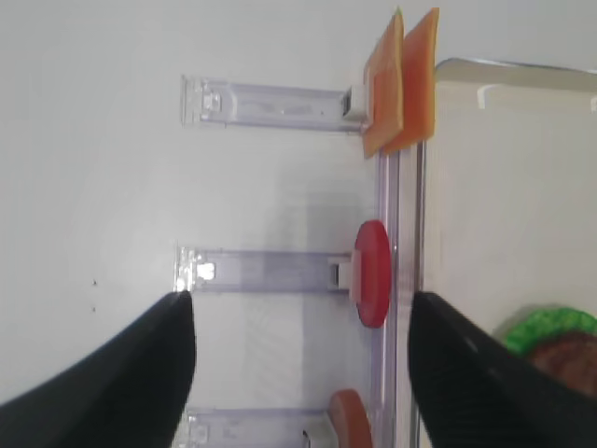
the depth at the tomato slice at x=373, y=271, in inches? About 12.6 inches.
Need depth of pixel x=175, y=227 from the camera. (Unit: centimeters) About 37.6 centimeters from the camera.
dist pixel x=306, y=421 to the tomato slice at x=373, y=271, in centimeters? The distance is about 14.9 centimeters.
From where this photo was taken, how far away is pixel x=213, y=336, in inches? The camera is 14.8 inches from pixel x=213, y=336.
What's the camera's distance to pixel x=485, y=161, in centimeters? It's 41.1 centimeters away.
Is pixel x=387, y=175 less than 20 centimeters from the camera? no
